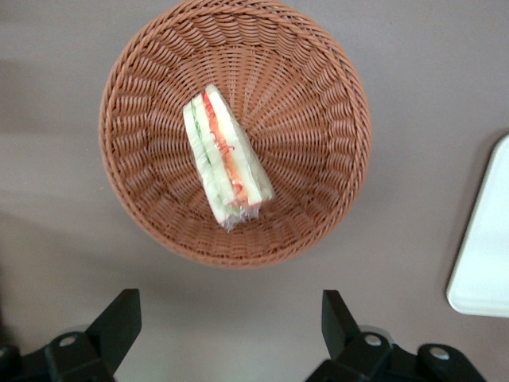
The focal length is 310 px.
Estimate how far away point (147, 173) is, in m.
0.382
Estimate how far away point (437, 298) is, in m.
0.450
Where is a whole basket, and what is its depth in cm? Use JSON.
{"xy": [318, 207], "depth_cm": 37.1}
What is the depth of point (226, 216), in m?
0.277
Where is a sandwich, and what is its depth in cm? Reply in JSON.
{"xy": [224, 169], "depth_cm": 29.0}
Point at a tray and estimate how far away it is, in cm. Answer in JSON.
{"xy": [485, 255], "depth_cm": 42.3}
